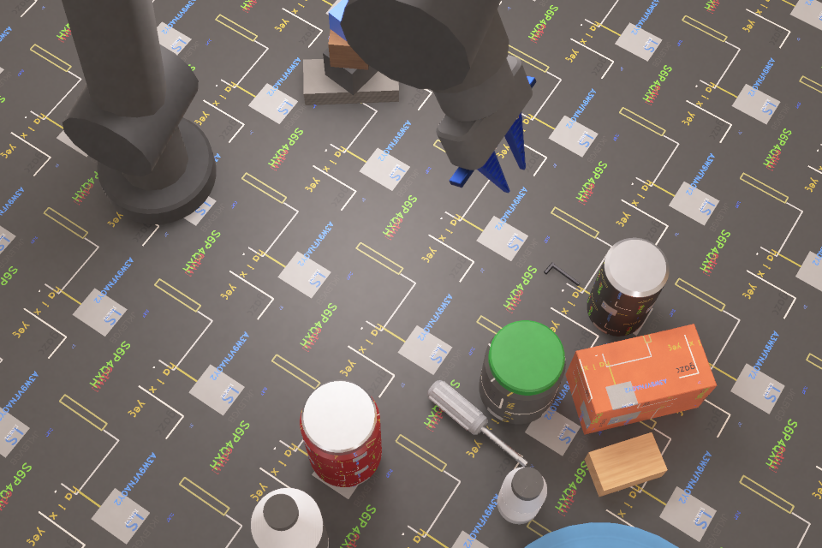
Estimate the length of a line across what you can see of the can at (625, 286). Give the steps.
Physical span ~ 6.3 cm
Opposite edges: (599, 273), (655, 301)
Span in pixels = sqrt((655 - 599)**2 + (301 - 273)**2) = 63 px
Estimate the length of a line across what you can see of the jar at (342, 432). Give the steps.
Physical span ~ 7.5 cm
Opposite edges: (302, 435), (380, 431)
Span in pixels = sqrt((380 - 302)**2 + (435 - 431)**2) = 78 px
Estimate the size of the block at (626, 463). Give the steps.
Physical span ~ 7.5 cm
Opposite edges: (590, 475), (660, 453)
Span in pixels = sqrt((660 - 590)**2 + (475 - 453)**2) = 73 px
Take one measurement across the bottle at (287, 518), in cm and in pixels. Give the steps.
Physical span ~ 6.2 cm
Opposite edges: (252, 518), (321, 518)
Span in pixels = 321 - 252 = 69 px
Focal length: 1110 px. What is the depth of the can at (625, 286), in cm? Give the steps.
Distance from the camera = focal length * physical span / span in pixels = 1110 * 6.3 / 63 = 111.0 cm
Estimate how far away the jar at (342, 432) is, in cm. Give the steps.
Distance from the camera = focal length * physical span / span in pixels = 1110 * 7.5 / 78 = 106.7 cm
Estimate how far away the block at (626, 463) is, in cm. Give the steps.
Distance from the camera = focal length * physical span / span in pixels = 1110 * 7.5 / 73 = 114.0 cm
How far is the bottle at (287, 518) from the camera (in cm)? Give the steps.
Distance from the camera = focal length * physical span / span in pixels = 1110 * 6.2 / 69 = 99.7 cm
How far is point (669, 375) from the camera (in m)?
1.12
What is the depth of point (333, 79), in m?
1.32
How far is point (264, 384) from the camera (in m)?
1.20
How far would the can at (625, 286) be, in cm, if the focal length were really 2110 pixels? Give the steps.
Distance from the camera = focal length * physical span / span in pixels = 2110 * 6.3 / 63 = 211.0 cm
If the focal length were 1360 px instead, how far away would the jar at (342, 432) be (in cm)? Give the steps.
Distance from the camera = focal length * physical span / span in pixels = 1360 * 7.5 / 78 = 130.8 cm
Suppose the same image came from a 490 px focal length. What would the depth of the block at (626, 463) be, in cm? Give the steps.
Distance from the camera = focal length * physical span / span in pixels = 490 * 7.5 / 73 = 50.3 cm
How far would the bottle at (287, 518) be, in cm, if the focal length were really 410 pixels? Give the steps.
Distance from the camera = focal length * physical span / span in pixels = 410 * 6.2 / 69 = 36.8 cm
